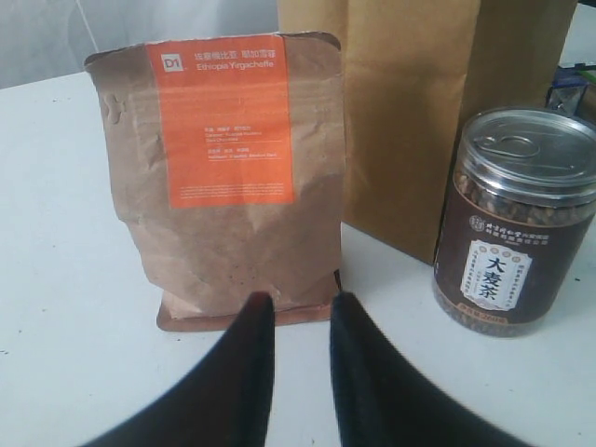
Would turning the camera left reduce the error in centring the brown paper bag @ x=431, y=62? No.
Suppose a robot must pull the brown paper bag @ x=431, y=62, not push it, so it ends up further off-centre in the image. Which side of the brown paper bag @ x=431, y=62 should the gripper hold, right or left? Right.
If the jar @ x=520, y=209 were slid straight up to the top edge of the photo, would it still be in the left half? No.
